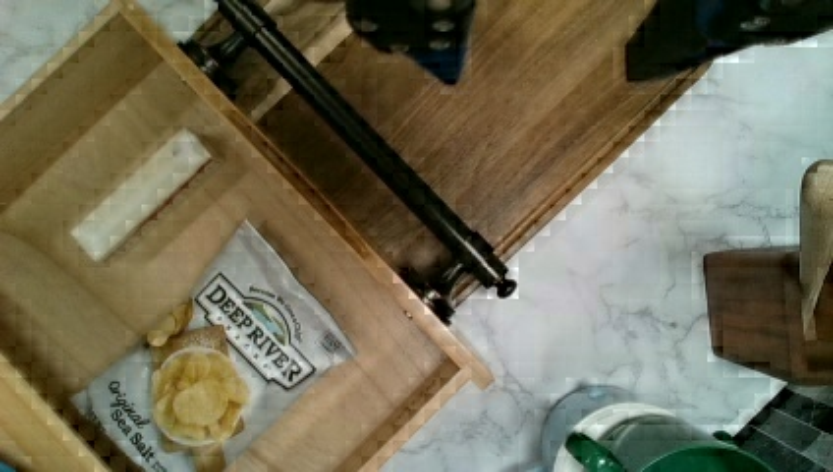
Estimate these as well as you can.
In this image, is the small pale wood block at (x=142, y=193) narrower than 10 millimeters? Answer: No.
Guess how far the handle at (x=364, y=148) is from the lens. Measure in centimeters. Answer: 42.1 centimeters.
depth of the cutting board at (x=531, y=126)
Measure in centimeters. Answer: 49.1 centimeters.
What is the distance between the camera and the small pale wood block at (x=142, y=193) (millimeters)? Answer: 446 millimeters.
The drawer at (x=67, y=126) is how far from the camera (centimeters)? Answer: 45.2 centimeters.
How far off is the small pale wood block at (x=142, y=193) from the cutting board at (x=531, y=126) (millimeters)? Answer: 302 millimeters.
